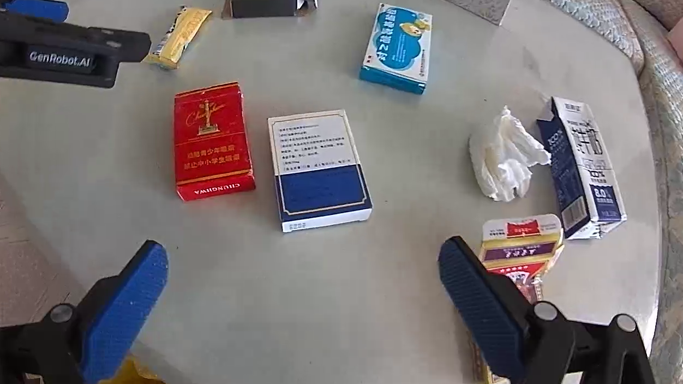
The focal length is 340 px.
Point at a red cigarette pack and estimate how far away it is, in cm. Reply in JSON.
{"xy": [212, 141], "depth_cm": 23.7}
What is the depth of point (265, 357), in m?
0.180
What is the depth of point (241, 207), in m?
0.235
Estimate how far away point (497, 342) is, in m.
0.069
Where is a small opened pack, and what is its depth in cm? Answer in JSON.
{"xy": [517, 252], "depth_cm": 17.4}
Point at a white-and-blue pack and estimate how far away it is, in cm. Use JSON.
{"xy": [318, 170], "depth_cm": 22.9}
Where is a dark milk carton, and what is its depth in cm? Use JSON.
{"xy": [580, 167], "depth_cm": 20.9}
